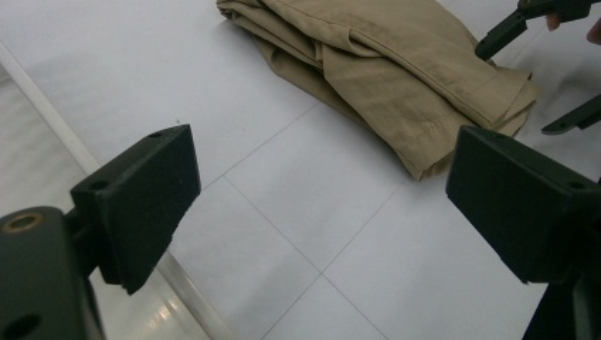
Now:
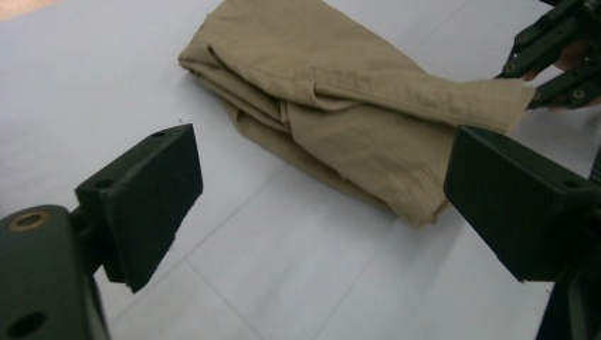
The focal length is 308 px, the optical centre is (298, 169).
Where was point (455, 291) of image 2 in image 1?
hidden
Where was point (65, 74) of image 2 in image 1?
[112, 15]
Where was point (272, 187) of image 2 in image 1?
[304, 121]
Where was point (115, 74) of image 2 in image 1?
[157, 17]
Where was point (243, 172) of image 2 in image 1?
[276, 106]
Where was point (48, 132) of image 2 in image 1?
[99, 64]
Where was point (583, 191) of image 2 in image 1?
on the gripper
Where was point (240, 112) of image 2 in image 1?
[275, 52]
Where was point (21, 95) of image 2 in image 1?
[74, 32]
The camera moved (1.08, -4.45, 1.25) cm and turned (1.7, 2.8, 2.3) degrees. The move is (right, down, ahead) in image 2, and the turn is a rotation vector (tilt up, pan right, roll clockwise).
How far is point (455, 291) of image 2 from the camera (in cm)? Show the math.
Same point in image 1: hidden, so can't triangulate
Estimated depth ≈ 20.3 cm
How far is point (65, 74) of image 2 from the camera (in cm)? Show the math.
Same point in image 1: (112, 15)
Lens distortion: small
With the camera's turn undone = (112, 15) rotated by (-1.7, -2.8, -2.3) degrees = (88, 30)
Disparity in y = 30 − 74 = -44 px
Pixels from centre = 30 − 169 = -139 px
Depth = (focal length × move down − pixels from centre × move ahead) ÷ disparity = (308 × (-4.45) − (-139) × 1.25) ÷ (-44) = (-1370.6 − (-173.75)) ÷ (-44) = -1196.85 ÷ (-44) = 27.2 cm
